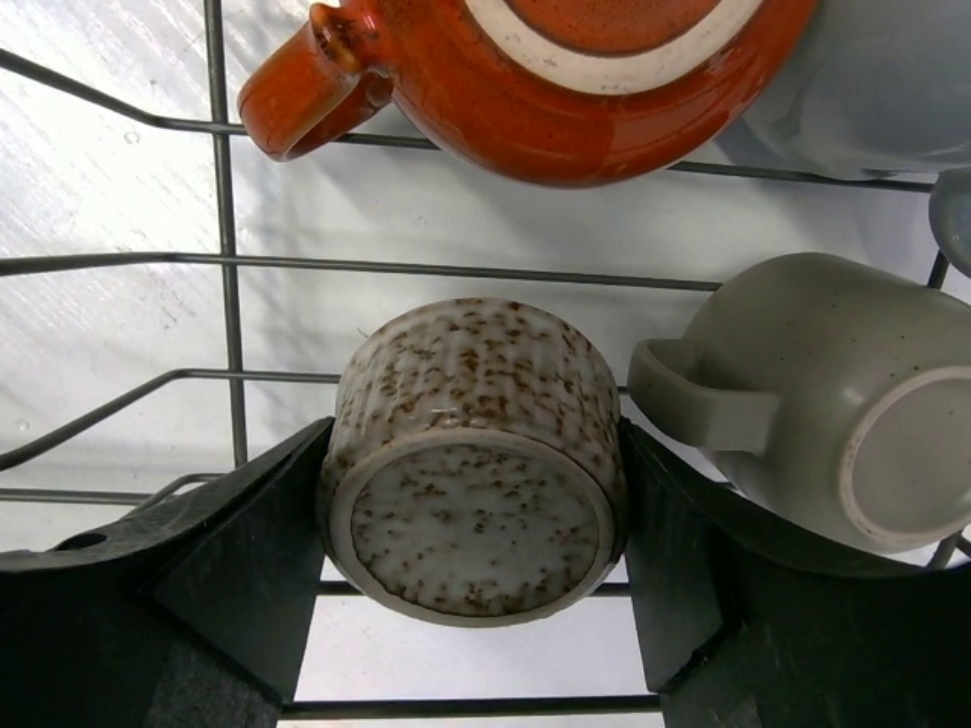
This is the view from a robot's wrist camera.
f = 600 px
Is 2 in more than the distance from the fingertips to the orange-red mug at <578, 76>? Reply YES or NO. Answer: NO
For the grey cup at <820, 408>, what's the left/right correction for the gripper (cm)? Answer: right 7 cm
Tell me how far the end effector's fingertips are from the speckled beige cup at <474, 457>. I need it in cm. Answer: 4 cm
